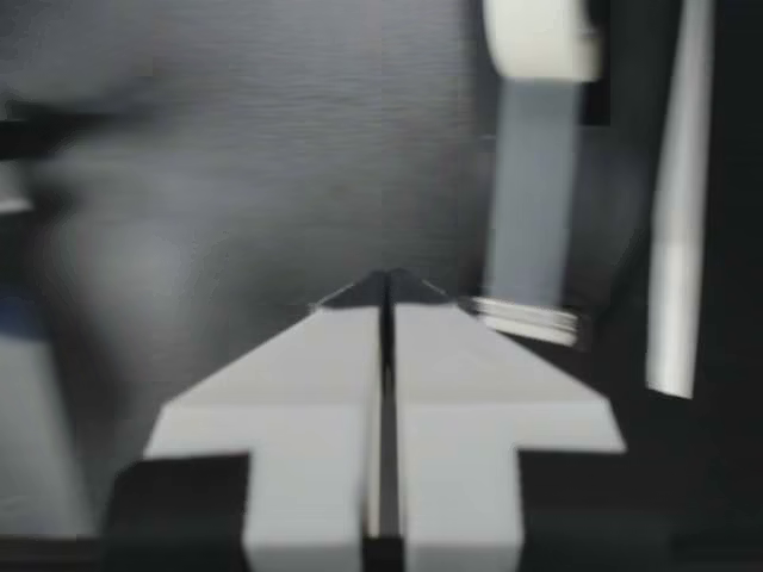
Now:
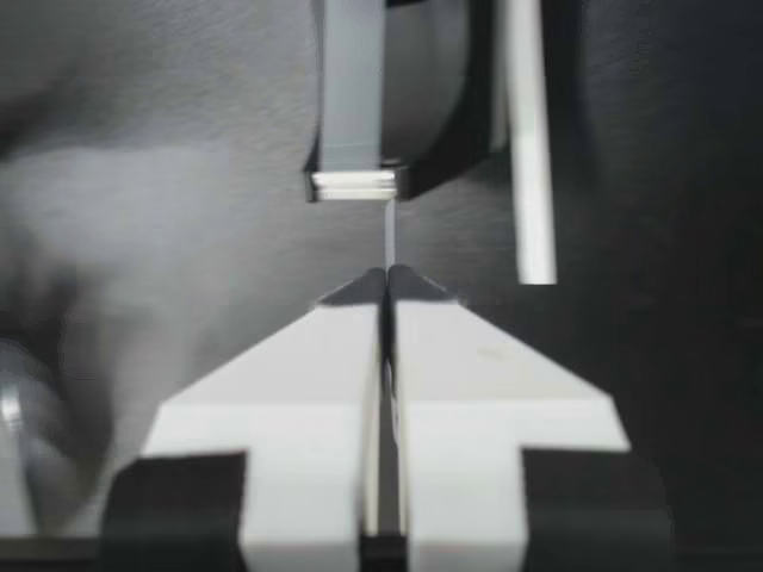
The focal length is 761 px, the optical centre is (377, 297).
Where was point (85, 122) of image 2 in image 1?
[167, 136]
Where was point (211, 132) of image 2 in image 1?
[315, 175]
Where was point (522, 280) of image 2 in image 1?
[647, 385]
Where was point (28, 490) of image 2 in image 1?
[74, 480]
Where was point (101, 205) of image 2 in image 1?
[179, 224]
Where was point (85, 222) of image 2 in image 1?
[158, 237]
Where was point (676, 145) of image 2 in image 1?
out of view
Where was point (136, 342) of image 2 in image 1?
[206, 364]
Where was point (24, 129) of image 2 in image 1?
[95, 130]
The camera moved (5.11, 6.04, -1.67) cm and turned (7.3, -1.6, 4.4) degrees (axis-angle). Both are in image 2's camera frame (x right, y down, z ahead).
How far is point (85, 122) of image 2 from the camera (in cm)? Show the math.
In image 1: (167, 136)
Lens distortion: small
Without the rotation = (167, 136) rotated by (-7.3, 1.6, -4.4) degrees = (185, 251)
Disparity in y = 251 - 122 = 129 px
Pixels from centre = 251 - 297 = -46 px
Depth = (focal length * move down - pixels from centre * move ahead) / disparity = (761 * 6.04 - (-46) * (-1.67)) / 129 = (4596.44 - 76.82) / 129 = 4519.62 / 129 = 35.0 cm
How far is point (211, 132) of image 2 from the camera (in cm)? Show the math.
In image 1: (315, 175)
Lens distortion: small
Without the rotation = (315, 175) rotated by (-7.3, 1.6, -4.4) degrees = (332, 277)
Disparity in y = 277 - 132 = 145 px
Pixels from centre = 277 - 297 = -20 px
Depth = (focal length * move down - pixels from centre * move ahead) / disparity = (761 * 6.04 - (-20) * (-1.67)) / 145 = (4596.44 - 33.4) / 145 = 4563.04 / 145 = 31.5 cm
